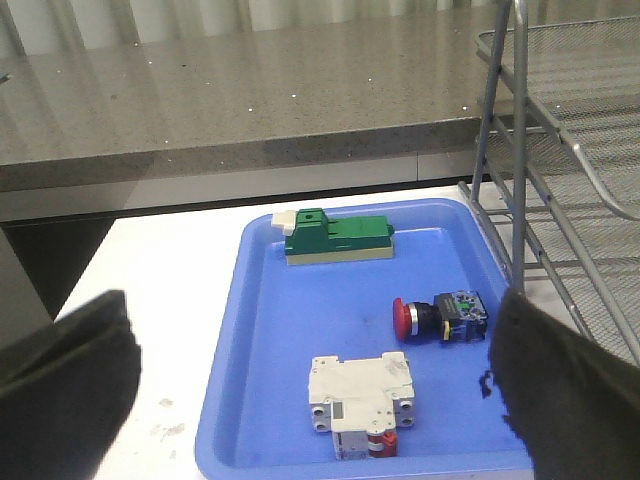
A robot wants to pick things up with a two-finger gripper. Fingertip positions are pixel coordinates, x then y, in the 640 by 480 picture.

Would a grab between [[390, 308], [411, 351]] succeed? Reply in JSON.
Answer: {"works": true}

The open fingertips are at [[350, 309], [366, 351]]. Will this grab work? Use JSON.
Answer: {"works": false, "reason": "misses"}

